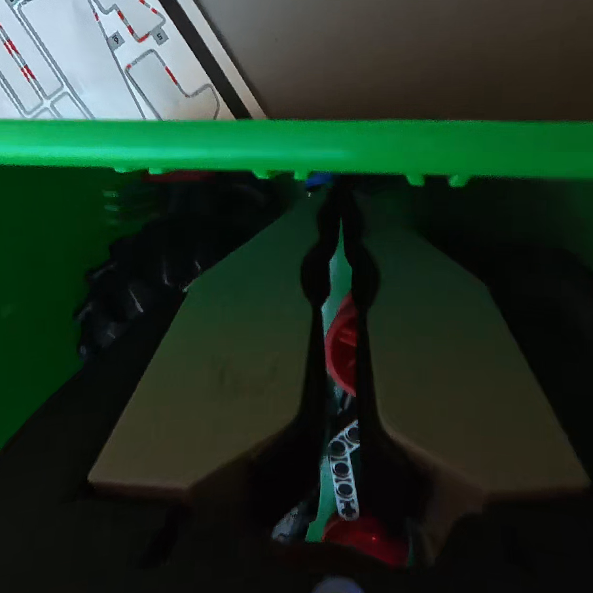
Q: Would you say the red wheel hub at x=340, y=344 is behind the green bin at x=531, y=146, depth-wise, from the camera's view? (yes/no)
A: Yes.
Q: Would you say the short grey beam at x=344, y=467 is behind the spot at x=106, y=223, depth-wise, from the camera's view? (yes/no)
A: Yes.
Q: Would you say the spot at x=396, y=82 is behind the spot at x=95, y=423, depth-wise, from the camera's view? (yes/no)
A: Yes.
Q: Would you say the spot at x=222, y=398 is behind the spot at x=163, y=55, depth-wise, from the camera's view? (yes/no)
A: No.
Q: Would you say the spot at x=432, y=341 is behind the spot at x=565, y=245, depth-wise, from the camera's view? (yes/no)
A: No.
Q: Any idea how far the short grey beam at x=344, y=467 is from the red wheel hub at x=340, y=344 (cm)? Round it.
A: 5
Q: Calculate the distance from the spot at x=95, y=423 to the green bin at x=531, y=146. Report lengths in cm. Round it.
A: 7
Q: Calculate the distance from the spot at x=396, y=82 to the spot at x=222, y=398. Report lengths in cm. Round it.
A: 10
